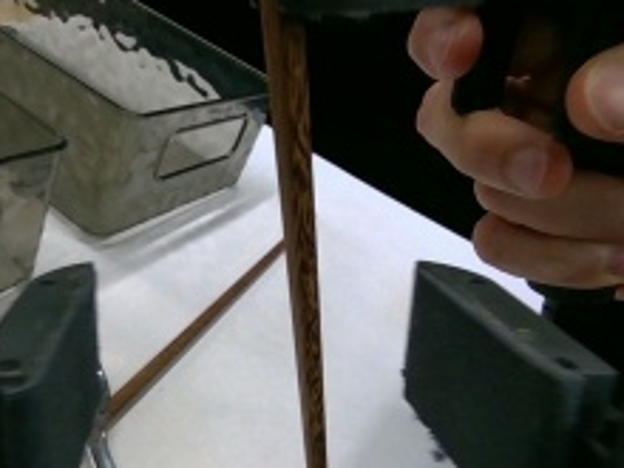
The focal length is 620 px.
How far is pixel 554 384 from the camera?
3.01 inches

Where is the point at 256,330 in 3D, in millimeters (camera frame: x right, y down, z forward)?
(-30, 51, 321)

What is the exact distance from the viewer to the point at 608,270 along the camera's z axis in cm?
17.5

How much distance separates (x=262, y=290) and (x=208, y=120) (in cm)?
10.0

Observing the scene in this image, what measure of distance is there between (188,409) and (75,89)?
0.16 meters

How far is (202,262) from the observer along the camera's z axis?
1.145 feet

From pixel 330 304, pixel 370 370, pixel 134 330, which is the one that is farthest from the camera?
pixel 330 304

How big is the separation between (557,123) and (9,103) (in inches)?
8.26

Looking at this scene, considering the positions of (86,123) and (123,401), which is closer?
(123,401)

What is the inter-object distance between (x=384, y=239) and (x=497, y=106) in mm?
299

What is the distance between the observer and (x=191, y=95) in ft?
1.43

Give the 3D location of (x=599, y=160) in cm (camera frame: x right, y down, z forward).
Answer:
(7.1, -1.8, 17.0)

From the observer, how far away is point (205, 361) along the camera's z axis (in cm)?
28.6

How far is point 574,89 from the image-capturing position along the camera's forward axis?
0.426 ft

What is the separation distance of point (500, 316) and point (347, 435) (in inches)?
8.44

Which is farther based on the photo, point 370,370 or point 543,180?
point 370,370

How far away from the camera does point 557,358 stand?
8.0 centimetres

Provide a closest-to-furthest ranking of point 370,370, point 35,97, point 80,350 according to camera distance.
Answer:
point 80,350 → point 35,97 → point 370,370

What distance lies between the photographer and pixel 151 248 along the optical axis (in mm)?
338

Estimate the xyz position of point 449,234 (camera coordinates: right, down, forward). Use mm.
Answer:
(107, 1, 522)

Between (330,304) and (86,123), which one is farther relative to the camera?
(330,304)

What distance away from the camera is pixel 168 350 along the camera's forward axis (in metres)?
0.28
